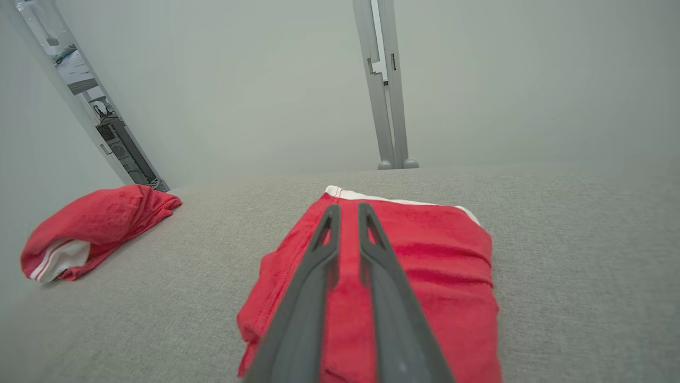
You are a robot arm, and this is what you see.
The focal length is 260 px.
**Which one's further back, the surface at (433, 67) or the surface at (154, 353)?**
The farther one is the surface at (433, 67).

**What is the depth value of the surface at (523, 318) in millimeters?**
That's 178 mm.

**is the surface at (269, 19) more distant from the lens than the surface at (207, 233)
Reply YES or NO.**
YES

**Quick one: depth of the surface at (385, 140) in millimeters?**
I'd estimate 702 mm.

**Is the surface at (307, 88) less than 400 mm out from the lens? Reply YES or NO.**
NO

